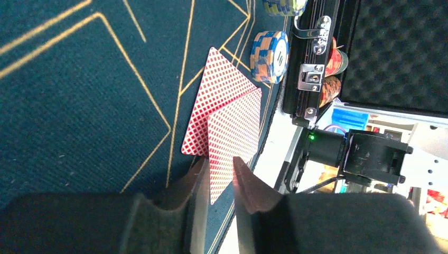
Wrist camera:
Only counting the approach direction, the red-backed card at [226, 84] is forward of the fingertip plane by 3.7 cm.
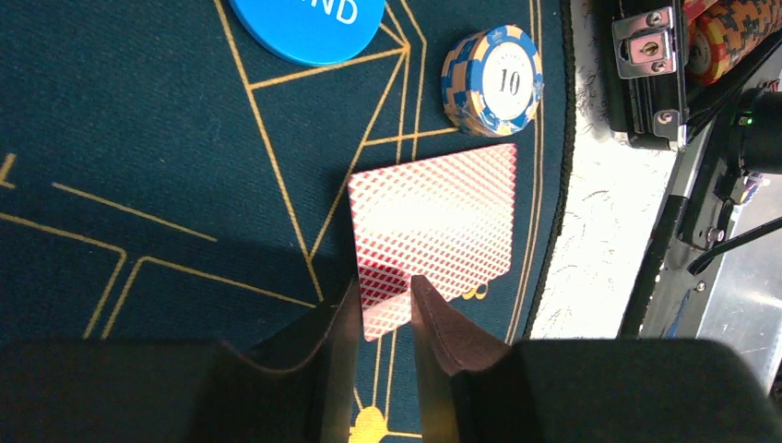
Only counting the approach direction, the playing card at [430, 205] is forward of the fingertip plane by 2.3 cm.
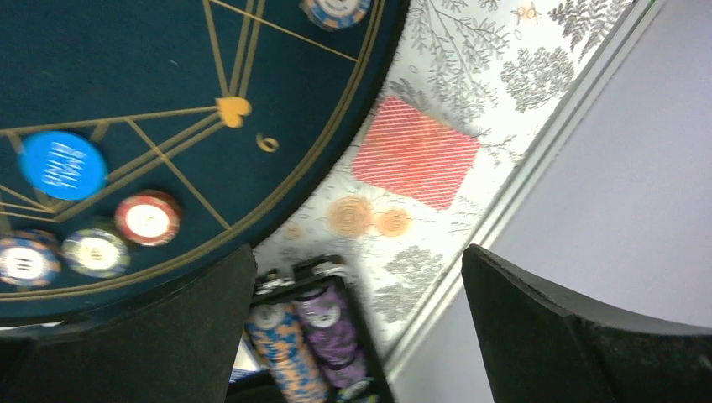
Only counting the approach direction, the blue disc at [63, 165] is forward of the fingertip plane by 10.2 cm.
